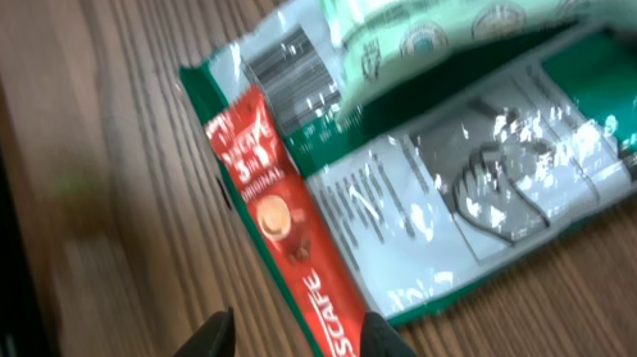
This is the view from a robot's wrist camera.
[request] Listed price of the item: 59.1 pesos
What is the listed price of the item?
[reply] 59.1 pesos
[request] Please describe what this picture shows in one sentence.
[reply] A slim red Nescafe 3 in 1 sachet lies across a green and white pack on a brown wood-grained surface, with another pale green pack above it and the dark tips of a gripper at the bottom edge.
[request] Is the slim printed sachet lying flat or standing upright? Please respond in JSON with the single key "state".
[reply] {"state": "lying flat"}
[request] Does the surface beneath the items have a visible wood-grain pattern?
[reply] Yes, it has a visible wood-grain pattern.
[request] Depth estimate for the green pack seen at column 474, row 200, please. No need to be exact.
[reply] 137 mm.
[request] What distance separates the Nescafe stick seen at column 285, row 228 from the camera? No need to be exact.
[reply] 156 mm.
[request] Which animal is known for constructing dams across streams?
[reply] The beaver
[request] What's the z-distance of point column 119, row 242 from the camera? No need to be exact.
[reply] 223 mm.
